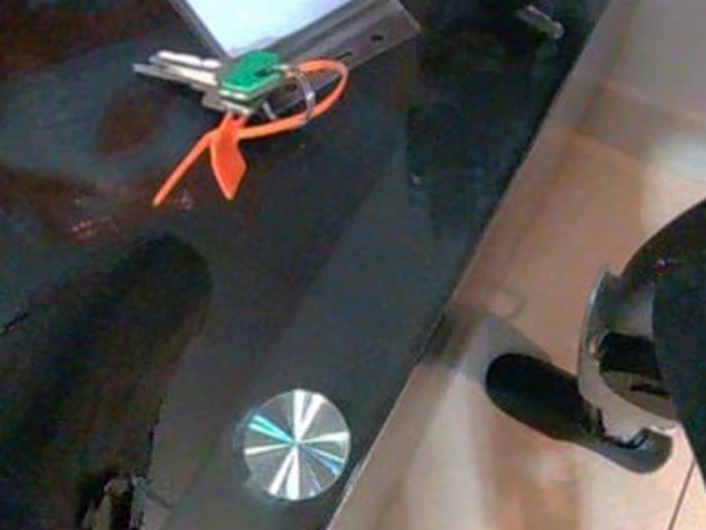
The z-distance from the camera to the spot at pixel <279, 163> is 237 millimetres.
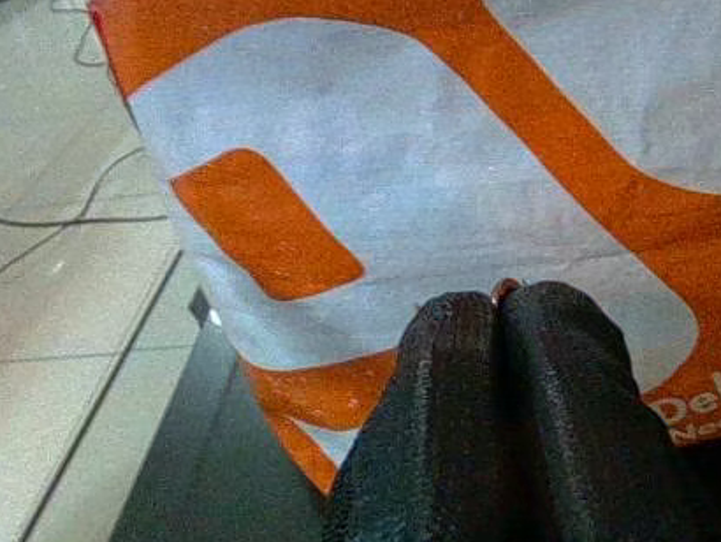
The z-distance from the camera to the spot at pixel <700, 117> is 178 millimetres.
